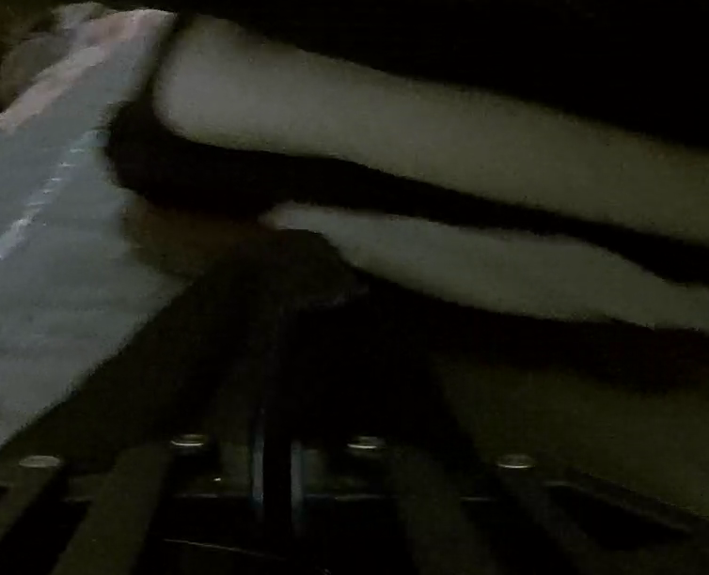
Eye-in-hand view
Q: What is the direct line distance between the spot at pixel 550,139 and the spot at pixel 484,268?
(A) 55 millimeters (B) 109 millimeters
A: (A)
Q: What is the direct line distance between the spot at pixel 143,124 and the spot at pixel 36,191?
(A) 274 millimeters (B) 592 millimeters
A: (A)
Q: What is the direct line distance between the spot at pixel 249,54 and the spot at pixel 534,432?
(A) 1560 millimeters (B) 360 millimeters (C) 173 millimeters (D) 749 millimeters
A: (C)
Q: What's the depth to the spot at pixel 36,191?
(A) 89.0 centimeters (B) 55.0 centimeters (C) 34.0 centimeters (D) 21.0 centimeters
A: (B)
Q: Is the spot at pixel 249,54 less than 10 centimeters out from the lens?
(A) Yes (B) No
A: (B)
